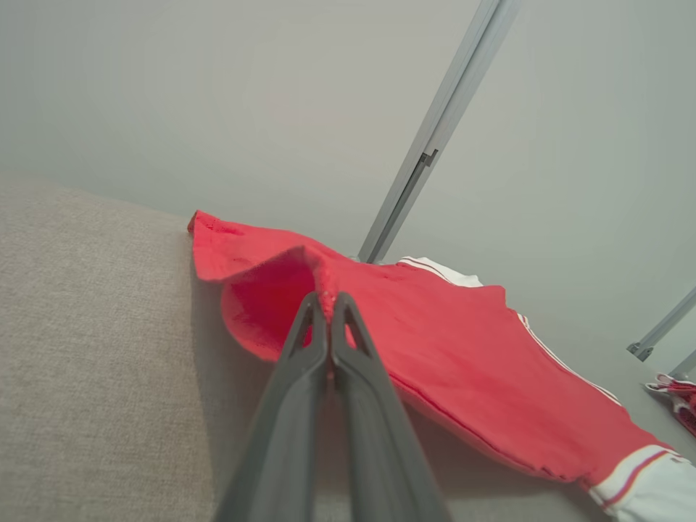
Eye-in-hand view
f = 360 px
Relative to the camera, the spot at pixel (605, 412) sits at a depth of 34 centimeters.
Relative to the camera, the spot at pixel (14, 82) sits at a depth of 51 centimeters.
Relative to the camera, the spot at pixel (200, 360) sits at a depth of 21 centimeters.
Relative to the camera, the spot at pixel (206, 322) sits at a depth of 24 centimeters.
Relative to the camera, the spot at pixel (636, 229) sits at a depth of 90 centimeters.
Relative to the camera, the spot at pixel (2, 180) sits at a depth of 32 centimeters.
